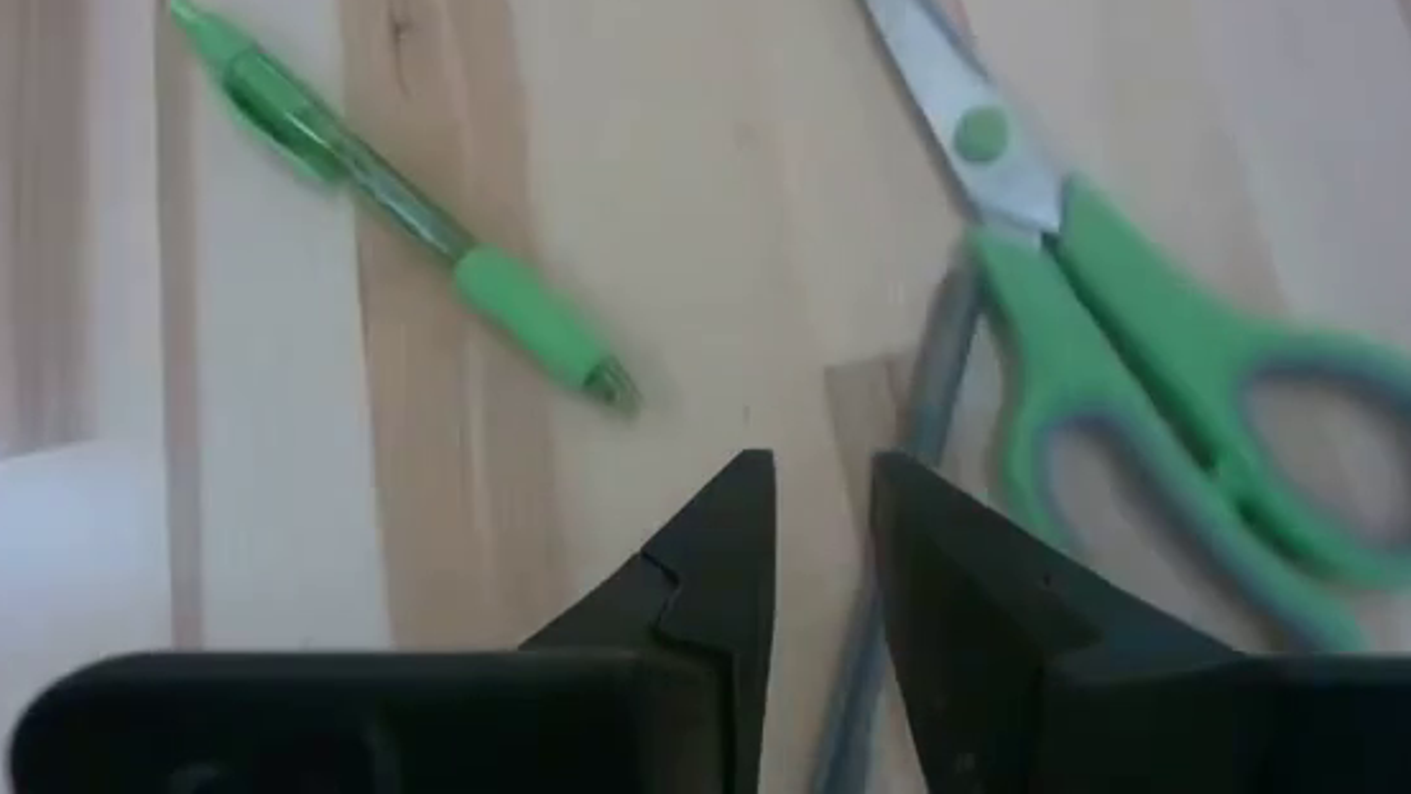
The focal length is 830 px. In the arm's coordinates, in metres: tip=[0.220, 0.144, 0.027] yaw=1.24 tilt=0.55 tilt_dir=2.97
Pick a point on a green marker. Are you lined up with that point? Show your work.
Green marker: pixel (279, 108)
Going straight down, the gripper lands at: (827, 488)
Error right in the picture ≈ -0.113 m
Error up in the picture ≈ 0.077 m
Picture right, in the arm's axes = (cos(yaw), sin(yaw)) = (cos(1.24), sin(1.24)) = (0.325, 0.946)
Picture up, in the arm's axes = (-sin(yaw), cos(yaw)) = (-0.946, 0.325)
Move = error right × picture right + error up × picture up = -0.113 × (0.325, 0.946) + 0.077 × (-0.946, 0.325) = (-0.110, -0.082) m
Goal = tip + move = (0.220, 0.144) + (-0.110, -0.082) = (0.110, 0.062) m
Distance to move = √((-0.110)² + (-0.082)²) = 0.137 m
Lined up (within 0.02 m)? 0.137 ≥ 0.02, so no
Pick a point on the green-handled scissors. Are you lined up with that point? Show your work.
Green-handled scissors: pixel (1141, 356)
Going straight down, the gripper lands at: (827, 488)
Error right in the picture ≈ 0.056 m
Error up in the picture ≈ 0.024 m
Picture right, in the arm's axes = (cos(yaw), sin(yaw)) = (cos(1.24), sin(1.24)) = (0.325, 0.946)
Picture up, in the arm's axes = (-sin(yaw), cos(yaw)) = (-0.946, 0.325)
Move = error right × picture right + error up × picture up = 0.056 × (0.325, 0.946) + 0.024 × (-0.946, 0.325) = (-0.005, 0.061) m
Goal = tip + move = (0.220, 0.144) + (-0.005, 0.061) = (0.215, 0.205) m
Distance to move = √((-0.005)² + 0.061²) = 0.061 m
Lined up (within 0.02 m)? 0.061 ≥ 0.02, so no
